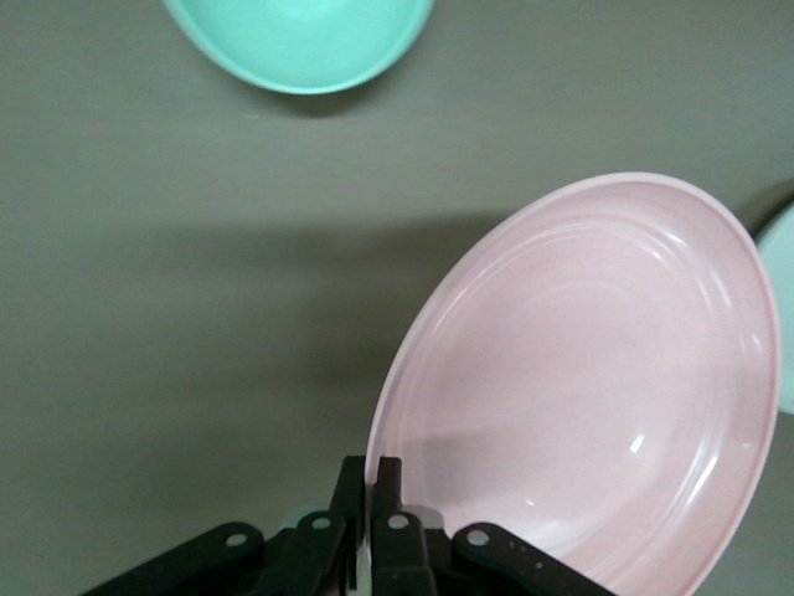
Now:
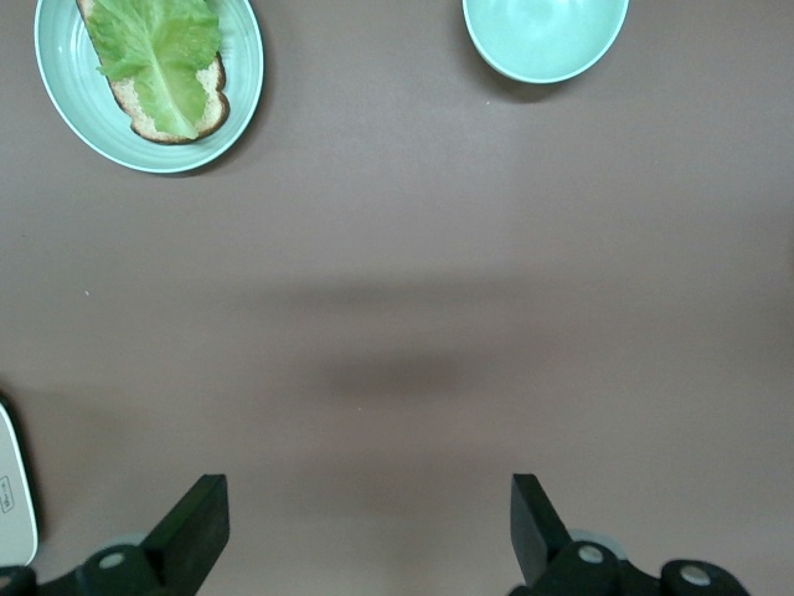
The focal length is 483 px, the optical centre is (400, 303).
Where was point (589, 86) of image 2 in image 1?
[406, 94]
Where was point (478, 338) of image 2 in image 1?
[273, 445]
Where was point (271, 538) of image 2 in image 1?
out of view
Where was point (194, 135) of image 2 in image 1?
out of view
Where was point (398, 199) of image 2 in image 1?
[129, 260]
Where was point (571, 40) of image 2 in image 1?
[367, 24]
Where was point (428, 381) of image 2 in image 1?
[208, 505]
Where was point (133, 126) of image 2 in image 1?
out of view
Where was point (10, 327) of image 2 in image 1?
out of view
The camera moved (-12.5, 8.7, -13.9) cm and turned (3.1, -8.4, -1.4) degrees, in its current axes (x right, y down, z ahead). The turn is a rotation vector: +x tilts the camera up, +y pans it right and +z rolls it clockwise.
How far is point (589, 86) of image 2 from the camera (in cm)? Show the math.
Match in image 1: (406, 94)
Lens distortion: small
Corrected for the turn = (406, 94) rotated by (-3.1, 8.4, 1.4) degrees = (481, 123)
Shift in x = 481 - 589 = -108 px
Pixels from centre = 481 - 400 = 81 px
Depth = (focal length * move right - pixels from centre * move ahead) / shift = (483 * (-12.5) - 81 * (-13.9)) / (-108) = (-6037.5 - (-1125.9)) / (-108) = -4911.6 / (-108) = 45.5 cm
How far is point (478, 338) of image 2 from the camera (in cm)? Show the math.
Match in image 1: (273, 445)
Lens distortion: small
Corrected for the turn = (273, 445) rotated by (-3.1, 8.4, 1.4) degrees = (341, 467)
Shift in x = 341 - 478 = -137 px
Pixels from centre = 341 - 400 = -59 px
Depth = (focal length * move right - pixels from centre * move ahead) / shift = (483 * (-12.5) - (-59) * (-13.9)) / (-137) = (-6037.5 - 820.1) / (-137) = -6857.6 / (-137) = 50.1 cm
